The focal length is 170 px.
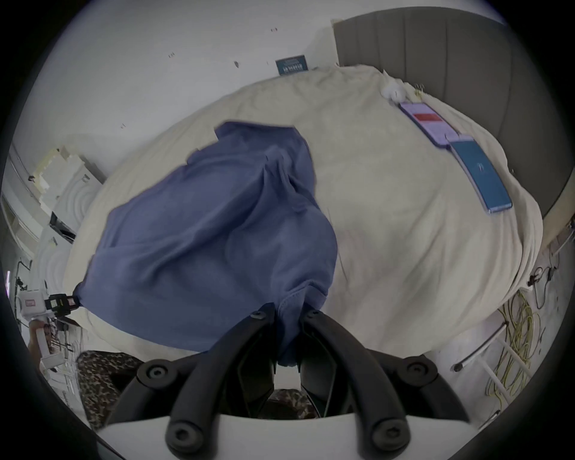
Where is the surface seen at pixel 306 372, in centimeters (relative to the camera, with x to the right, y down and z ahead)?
(1.0, 7.8, 7.2)

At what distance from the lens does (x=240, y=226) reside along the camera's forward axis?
0.193m

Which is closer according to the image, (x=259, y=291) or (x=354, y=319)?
(x=354, y=319)

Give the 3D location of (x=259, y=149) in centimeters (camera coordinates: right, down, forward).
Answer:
(-4.4, -12.7, 24.7)

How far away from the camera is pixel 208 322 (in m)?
0.150

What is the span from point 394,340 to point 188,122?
95.2cm

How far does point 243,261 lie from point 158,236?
0.173 meters

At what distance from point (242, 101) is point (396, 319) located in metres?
0.725

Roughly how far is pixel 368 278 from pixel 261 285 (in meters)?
0.097

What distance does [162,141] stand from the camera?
1.908ft

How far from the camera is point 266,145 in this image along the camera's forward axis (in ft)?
0.821

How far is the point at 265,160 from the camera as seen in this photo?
0.729 ft

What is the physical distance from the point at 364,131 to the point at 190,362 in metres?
0.327

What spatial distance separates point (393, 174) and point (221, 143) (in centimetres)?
29.3

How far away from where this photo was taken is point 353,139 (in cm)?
22.6

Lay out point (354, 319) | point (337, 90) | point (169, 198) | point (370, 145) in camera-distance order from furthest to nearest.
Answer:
point (337, 90) → point (169, 198) → point (370, 145) → point (354, 319)

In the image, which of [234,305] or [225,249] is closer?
[234,305]

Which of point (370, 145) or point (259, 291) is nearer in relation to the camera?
point (259, 291)

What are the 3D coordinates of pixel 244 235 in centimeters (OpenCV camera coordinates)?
(-4.9, 0.5, 18.5)

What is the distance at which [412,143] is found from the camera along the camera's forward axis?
0.643ft

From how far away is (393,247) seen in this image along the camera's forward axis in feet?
0.457

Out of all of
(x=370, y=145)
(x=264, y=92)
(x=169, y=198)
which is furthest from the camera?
(x=264, y=92)

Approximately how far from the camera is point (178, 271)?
0.185 m
